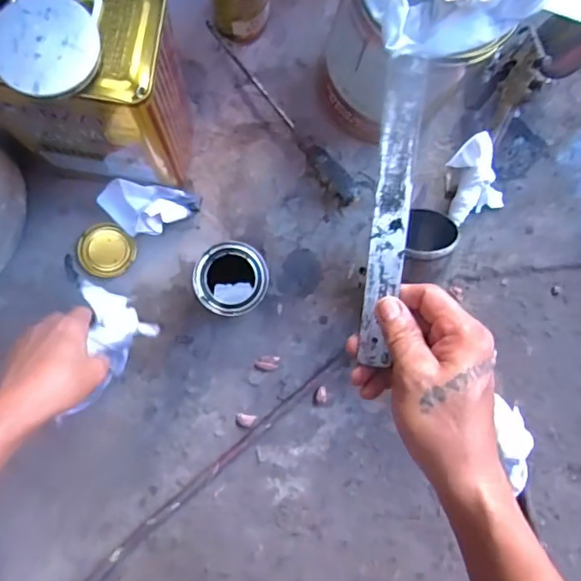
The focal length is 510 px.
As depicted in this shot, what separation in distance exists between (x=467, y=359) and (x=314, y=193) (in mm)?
379

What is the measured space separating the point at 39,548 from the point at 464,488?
53.3 cm

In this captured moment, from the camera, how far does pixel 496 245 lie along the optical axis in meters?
0.659

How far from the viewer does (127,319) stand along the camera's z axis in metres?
0.553

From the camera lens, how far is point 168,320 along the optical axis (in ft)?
2.013

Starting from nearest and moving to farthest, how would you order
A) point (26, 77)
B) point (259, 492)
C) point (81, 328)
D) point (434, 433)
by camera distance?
1. point (434, 433)
2. point (26, 77)
3. point (81, 328)
4. point (259, 492)

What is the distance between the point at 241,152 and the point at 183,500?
434mm

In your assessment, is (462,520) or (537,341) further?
(537,341)

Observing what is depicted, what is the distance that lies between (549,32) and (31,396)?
0.679m

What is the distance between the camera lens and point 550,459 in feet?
2.170

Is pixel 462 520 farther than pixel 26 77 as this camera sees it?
No

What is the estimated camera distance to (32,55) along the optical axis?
1.206 feet

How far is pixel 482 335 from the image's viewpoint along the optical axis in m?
0.317

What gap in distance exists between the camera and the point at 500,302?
66.0 centimetres

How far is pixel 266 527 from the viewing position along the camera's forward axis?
0.628 m

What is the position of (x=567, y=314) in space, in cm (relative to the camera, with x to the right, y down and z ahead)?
(36.3, 3.2, 66.9)

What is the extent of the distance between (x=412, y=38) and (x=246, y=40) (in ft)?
0.873

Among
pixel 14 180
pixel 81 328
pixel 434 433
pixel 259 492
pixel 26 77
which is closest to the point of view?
pixel 434 433

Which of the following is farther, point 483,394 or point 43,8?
point 43,8

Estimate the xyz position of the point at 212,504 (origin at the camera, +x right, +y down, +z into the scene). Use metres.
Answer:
(-0.095, 0.258, 0.618)

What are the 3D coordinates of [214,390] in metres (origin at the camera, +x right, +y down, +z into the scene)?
(-0.092, 0.122, 0.623)

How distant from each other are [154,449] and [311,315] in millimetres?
249

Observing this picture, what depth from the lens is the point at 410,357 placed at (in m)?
0.320
